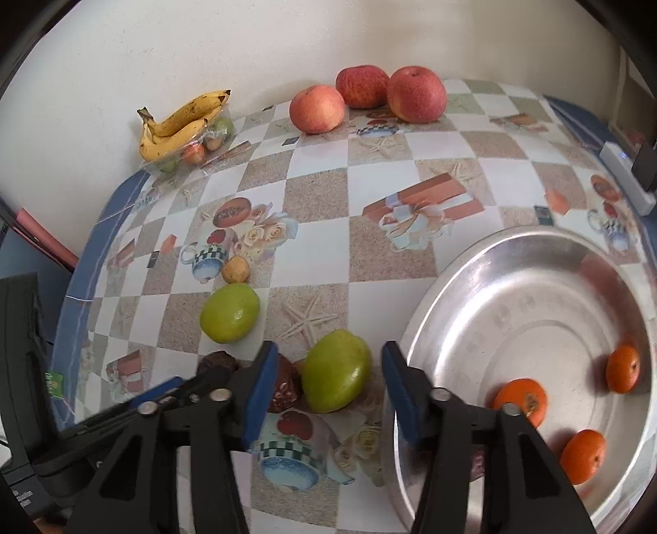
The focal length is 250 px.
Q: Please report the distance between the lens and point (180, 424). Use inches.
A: about 2.5 inches
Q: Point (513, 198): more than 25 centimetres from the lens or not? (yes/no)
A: no
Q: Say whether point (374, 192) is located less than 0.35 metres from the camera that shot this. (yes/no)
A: yes
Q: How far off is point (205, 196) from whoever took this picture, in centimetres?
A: about 28.8 centimetres
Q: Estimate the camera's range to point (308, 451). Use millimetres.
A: about 138 millimetres
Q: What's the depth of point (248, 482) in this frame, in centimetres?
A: about 13.4 centimetres
